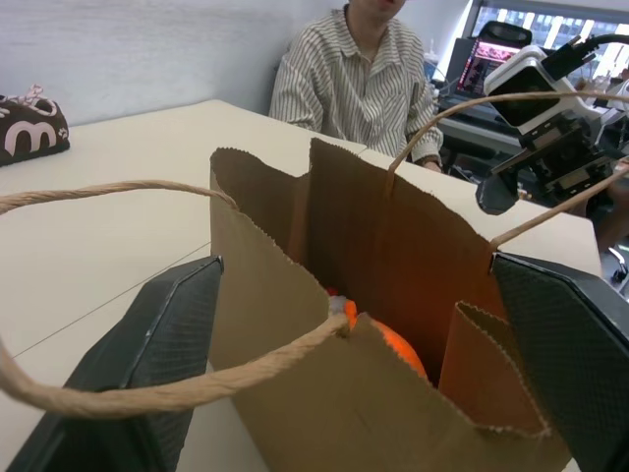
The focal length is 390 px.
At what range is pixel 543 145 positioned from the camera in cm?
29.4

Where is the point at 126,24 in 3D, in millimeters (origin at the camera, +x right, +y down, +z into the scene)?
(-339, -394, 702)

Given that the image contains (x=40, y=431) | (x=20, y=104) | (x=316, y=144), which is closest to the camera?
(x=40, y=431)

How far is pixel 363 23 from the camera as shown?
3.060 feet

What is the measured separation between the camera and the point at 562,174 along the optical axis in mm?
296

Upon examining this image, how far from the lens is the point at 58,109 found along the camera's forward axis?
52.1 centimetres

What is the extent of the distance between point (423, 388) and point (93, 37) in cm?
79.1

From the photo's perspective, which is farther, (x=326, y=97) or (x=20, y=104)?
(x=326, y=97)

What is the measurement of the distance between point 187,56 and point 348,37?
1.277 feet

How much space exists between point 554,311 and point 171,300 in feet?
0.239

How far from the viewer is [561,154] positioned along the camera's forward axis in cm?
28.9

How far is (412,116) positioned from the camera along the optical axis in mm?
1128

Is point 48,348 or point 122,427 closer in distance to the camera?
point 122,427

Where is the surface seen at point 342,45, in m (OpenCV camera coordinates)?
(0.074, -0.475, 0.944)

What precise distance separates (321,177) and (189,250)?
188 millimetres

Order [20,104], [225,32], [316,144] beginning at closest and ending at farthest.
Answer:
[316,144]
[20,104]
[225,32]

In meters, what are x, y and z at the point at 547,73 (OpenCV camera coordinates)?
(0.177, -0.125, 0.288)

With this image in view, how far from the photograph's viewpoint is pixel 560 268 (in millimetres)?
79

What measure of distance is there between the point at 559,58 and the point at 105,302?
0.404 m

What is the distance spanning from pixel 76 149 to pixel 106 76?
253mm

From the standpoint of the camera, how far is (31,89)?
0.538 metres

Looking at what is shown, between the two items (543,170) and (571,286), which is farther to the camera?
(543,170)

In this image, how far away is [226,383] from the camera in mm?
63
